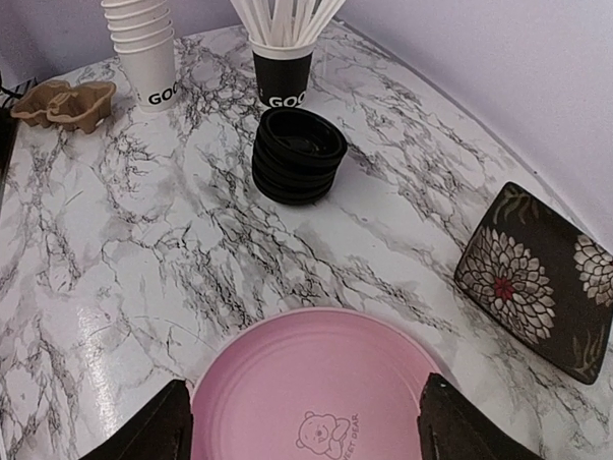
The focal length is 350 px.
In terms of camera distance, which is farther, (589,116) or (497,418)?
(589,116)

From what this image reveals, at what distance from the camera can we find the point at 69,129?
0.44 metres

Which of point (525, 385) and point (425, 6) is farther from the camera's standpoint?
point (425, 6)

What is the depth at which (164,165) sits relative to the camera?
1.318 feet

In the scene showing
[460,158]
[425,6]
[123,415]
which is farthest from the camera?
[425,6]

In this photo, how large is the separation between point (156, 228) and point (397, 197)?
26.7 cm

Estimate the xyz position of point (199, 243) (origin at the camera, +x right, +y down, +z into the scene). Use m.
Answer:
(-0.106, 0.014, 0.337)

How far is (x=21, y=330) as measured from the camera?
0.852 ft

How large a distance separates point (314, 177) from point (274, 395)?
0.644ft

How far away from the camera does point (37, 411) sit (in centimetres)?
21.7

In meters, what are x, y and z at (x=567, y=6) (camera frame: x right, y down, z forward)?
(0.343, -0.288, 0.302)

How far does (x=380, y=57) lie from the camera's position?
0.61 metres

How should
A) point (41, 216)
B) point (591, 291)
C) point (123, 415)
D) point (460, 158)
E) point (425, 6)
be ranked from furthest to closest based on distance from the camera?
point (425, 6) > point (460, 158) > point (41, 216) > point (591, 291) > point (123, 415)

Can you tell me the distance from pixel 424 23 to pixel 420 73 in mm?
102

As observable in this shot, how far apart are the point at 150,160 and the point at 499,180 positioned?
1.504ft

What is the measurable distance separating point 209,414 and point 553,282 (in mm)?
364

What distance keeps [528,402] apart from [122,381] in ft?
1.18

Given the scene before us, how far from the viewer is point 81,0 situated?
508 mm

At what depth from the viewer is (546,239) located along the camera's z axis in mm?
352

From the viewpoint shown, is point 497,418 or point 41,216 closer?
point 497,418

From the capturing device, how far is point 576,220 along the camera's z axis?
0.40 meters

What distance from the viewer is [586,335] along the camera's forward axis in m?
0.27

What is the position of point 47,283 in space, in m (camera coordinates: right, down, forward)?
(-0.270, 0.057, 0.294)
